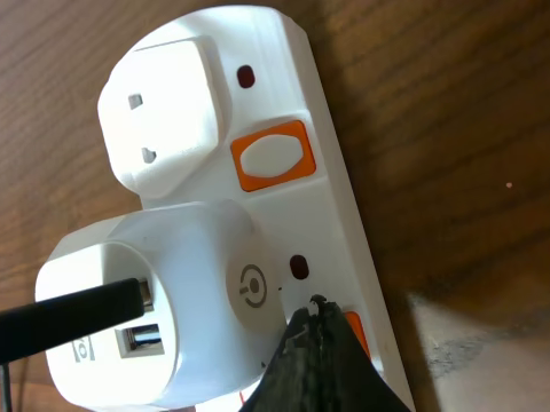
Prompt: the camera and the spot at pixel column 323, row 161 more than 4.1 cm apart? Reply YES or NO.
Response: YES.

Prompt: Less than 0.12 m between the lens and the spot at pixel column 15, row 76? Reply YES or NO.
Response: NO.

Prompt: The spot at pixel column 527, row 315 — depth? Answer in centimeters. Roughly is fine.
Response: 9 cm.

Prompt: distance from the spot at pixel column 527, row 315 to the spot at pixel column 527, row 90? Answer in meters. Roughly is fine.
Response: 0.06 m.

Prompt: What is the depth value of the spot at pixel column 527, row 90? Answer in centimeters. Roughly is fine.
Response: 9 cm.

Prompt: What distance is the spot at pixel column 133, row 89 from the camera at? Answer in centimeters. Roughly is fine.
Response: 12 cm.

